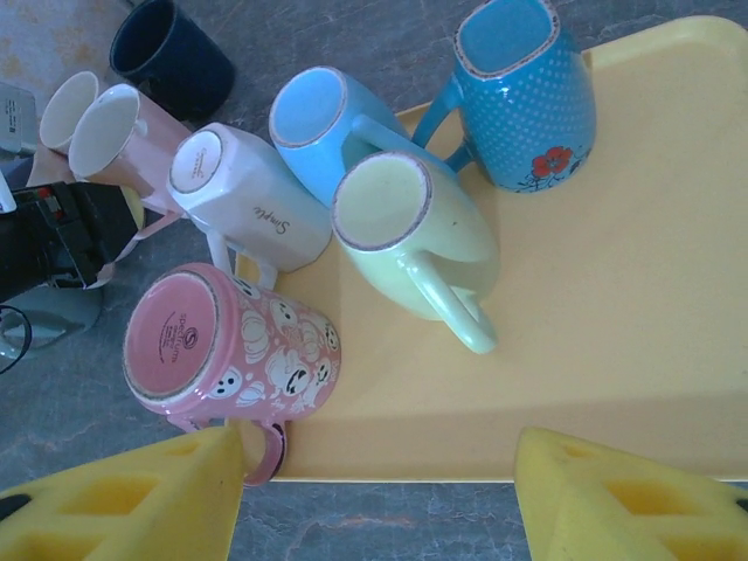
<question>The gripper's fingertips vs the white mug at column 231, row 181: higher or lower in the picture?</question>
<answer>Lower</answer>
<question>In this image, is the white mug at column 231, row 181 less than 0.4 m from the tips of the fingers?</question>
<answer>Yes</answer>
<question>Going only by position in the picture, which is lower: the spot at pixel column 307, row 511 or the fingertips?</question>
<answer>The spot at pixel column 307, row 511</answer>
